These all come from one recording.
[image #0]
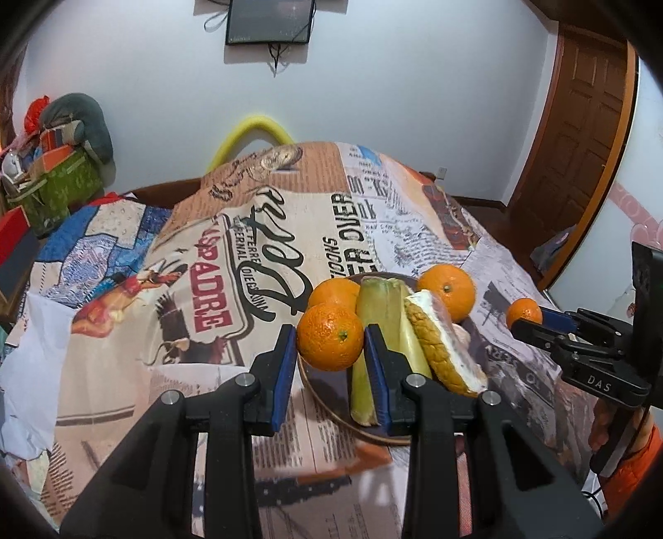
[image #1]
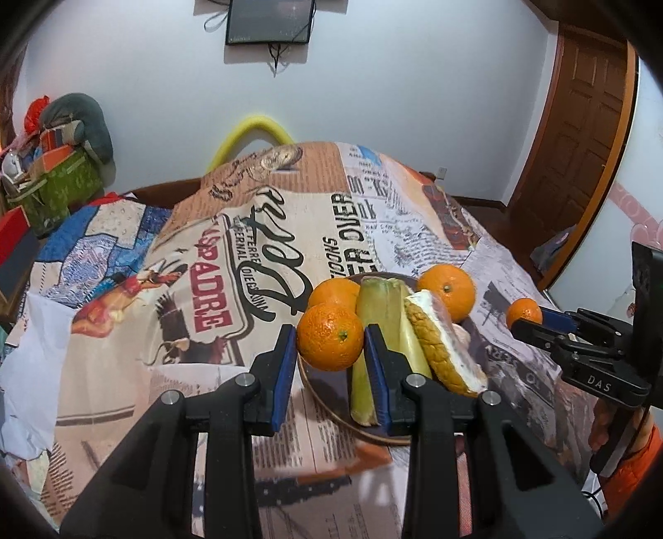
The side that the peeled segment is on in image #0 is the right.
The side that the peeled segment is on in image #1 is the right.
